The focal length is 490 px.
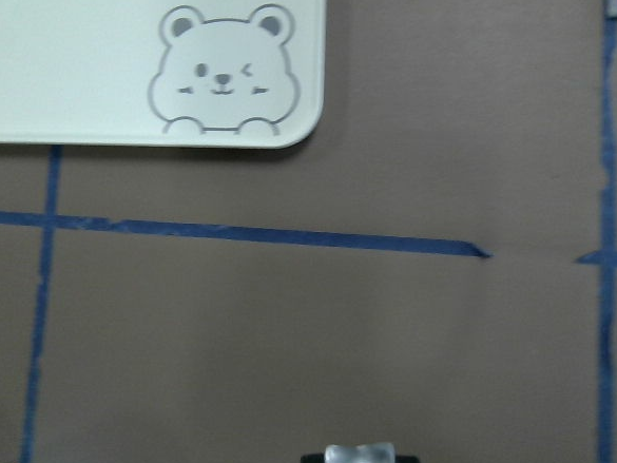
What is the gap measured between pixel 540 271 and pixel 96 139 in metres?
0.327

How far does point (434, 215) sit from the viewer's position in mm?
333

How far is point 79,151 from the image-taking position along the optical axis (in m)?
0.374

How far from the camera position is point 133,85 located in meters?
0.369

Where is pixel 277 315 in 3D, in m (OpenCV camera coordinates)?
(-0.021, 0.059, 0.344)

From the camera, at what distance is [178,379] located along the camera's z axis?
0.351 m

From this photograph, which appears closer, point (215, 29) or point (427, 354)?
point (427, 354)

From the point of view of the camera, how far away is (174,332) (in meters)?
0.354

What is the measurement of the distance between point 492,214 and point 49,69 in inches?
13.77

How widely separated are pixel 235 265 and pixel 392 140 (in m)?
0.142

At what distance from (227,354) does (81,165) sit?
18.1 cm

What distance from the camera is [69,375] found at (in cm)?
36.3

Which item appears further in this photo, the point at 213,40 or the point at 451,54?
the point at 213,40

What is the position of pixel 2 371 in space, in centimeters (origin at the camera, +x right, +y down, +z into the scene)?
(-22.9, 10.5, 37.0)

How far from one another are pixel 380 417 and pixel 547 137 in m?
0.220

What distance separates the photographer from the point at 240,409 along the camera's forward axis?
0.343 metres

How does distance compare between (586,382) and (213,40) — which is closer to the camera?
(586,382)

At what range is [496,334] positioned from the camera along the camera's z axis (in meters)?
0.323

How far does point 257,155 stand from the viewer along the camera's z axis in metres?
0.353

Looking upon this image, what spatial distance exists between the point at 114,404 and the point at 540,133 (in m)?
0.355

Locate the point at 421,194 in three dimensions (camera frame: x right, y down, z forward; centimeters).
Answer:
(7.8, -2.6, 33.5)
